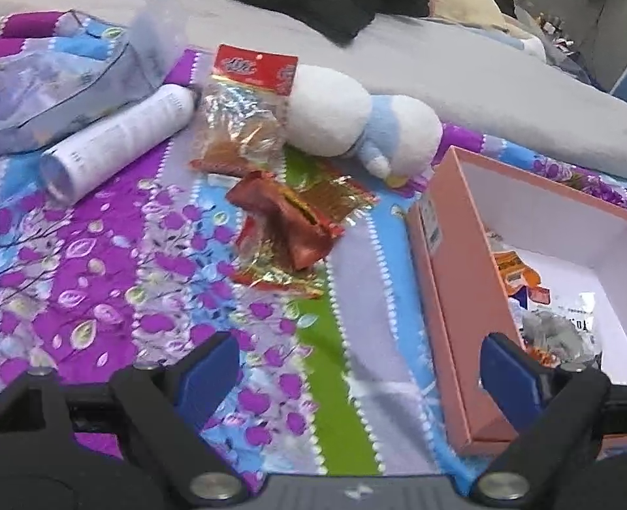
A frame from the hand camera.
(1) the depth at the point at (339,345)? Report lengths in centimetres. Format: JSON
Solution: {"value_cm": 42}
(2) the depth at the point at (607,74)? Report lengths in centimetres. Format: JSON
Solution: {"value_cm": 186}
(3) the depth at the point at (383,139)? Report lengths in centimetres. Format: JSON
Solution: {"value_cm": 58}
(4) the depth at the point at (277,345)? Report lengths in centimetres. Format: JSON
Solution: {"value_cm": 42}
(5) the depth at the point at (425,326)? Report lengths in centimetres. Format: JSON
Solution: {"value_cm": 48}
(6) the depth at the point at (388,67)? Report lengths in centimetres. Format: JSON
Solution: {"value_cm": 77}
